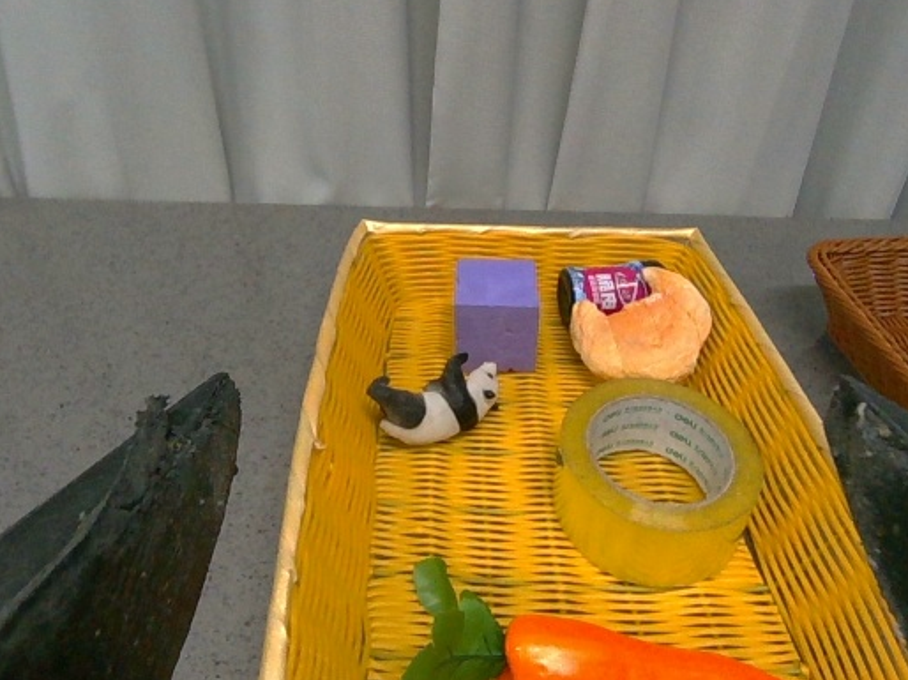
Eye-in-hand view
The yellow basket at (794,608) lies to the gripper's right.
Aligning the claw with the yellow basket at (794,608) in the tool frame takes 6.2 inches to the right and 10.2 inches down.
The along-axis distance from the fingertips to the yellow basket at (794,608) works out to 5.6 inches.
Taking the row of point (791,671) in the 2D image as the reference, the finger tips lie above it.
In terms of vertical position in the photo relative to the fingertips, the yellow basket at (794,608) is further down.
